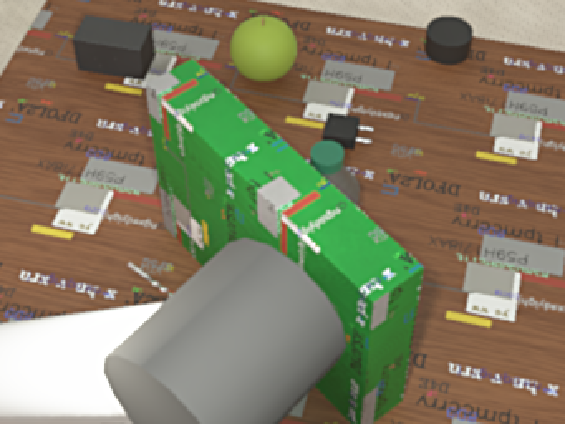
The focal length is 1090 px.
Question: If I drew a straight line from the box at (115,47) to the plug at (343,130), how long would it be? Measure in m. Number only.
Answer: 0.28

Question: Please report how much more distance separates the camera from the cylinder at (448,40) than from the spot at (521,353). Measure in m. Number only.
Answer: 0.23

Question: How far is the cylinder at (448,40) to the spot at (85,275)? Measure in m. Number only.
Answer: 0.50

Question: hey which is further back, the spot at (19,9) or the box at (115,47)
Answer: spot at (19,9)

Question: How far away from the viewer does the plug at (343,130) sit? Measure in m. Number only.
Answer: 1.19

